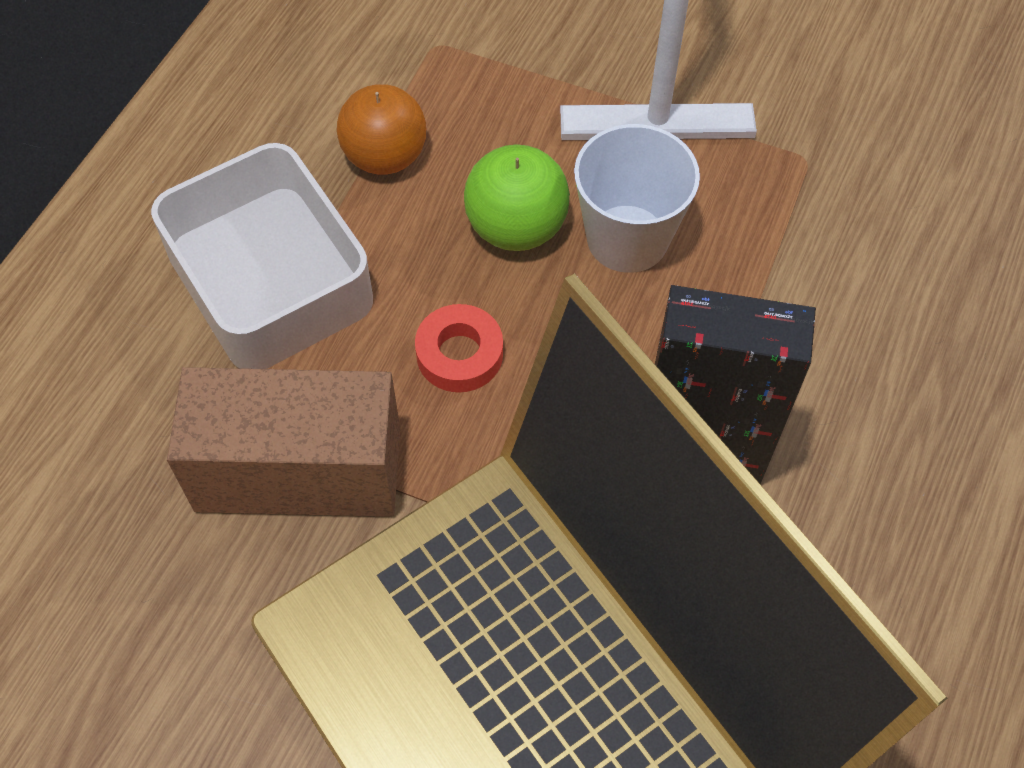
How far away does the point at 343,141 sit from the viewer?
1.02 metres

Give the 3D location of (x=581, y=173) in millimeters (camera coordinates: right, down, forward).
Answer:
(52, -157, 972)

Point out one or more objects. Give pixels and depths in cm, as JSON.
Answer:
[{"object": "bin", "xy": [264, 255], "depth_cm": 101.9}, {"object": "cup", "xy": [634, 190], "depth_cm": 102.9}]

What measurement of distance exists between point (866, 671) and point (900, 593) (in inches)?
8.60

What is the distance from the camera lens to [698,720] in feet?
2.75

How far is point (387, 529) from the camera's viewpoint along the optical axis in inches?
35.44

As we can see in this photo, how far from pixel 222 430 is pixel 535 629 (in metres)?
0.24

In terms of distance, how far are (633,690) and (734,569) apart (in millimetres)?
141

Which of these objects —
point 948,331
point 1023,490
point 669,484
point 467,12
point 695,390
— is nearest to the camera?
point 669,484

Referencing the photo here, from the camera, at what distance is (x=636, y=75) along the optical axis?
1.12 meters

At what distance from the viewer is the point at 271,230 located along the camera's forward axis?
1031 mm

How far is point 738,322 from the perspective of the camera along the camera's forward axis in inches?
31.03

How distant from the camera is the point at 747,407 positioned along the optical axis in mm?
837

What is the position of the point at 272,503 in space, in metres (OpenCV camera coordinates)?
(-0.165, 0.082, 0.901)

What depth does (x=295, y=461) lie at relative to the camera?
0.84m

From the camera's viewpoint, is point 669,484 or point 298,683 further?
point 298,683

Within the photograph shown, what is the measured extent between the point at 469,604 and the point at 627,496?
140mm

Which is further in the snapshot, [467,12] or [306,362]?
[467,12]
